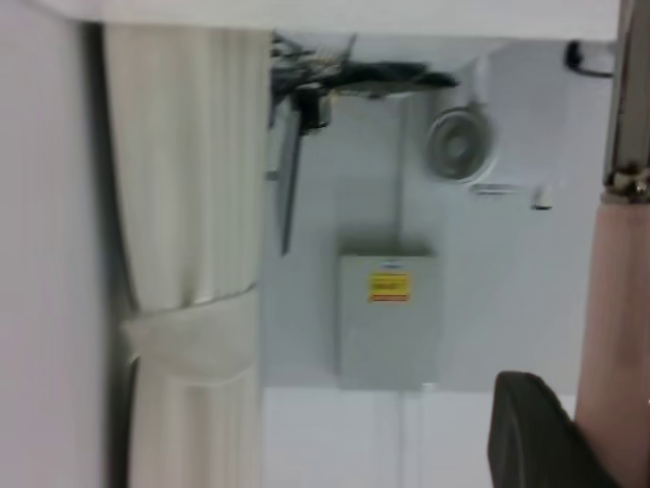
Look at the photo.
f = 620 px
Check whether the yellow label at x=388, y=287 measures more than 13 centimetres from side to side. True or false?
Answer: True
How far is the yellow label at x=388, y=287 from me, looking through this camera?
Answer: ~3033 millimetres
